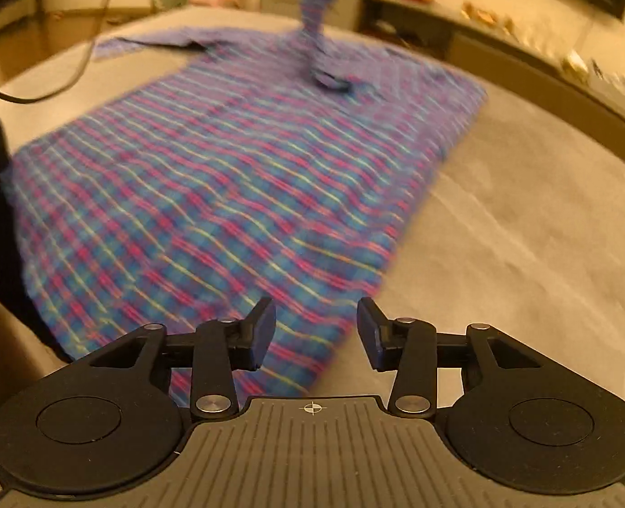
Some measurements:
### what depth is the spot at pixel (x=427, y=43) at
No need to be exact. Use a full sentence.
Seen from the camera, the spot at pixel (x=427, y=43) lies at a depth of 149 cm.

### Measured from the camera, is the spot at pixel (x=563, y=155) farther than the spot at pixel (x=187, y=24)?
No

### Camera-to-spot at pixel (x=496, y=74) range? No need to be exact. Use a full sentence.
The z-distance from the camera to the spot at pixel (x=496, y=74) is 127 cm.

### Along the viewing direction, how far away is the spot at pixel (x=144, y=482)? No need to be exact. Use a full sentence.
The range from the camera to the spot at pixel (x=144, y=482) is 4 cm.

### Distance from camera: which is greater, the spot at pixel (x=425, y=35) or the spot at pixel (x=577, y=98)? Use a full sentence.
Given the spot at pixel (x=425, y=35) and the spot at pixel (x=577, y=98), the farther one from the lens is the spot at pixel (x=425, y=35).

